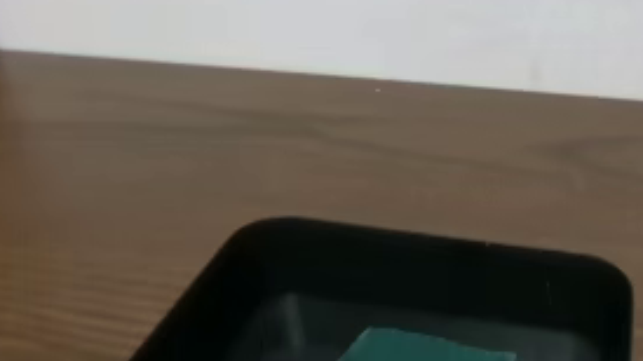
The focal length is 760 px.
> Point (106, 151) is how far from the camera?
Relative to the camera, point (106, 151) sits at a depth of 562mm.
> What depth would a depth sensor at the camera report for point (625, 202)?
Point (625, 202) appears at a camera distance of 447mm.
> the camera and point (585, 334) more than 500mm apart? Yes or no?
No.
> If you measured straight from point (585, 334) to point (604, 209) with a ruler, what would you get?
The distance from point (585, 334) to point (604, 209) is 125mm.
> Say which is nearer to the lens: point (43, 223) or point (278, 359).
Depth-wise, of point (43, 223) and point (278, 359), the nearer is point (278, 359).
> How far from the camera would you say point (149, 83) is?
Relative to the camera, point (149, 83) sits at a depth of 672mm.
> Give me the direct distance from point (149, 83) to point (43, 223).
The distance separating point (149, 83) and point (43, 223) is roughly 217mm.
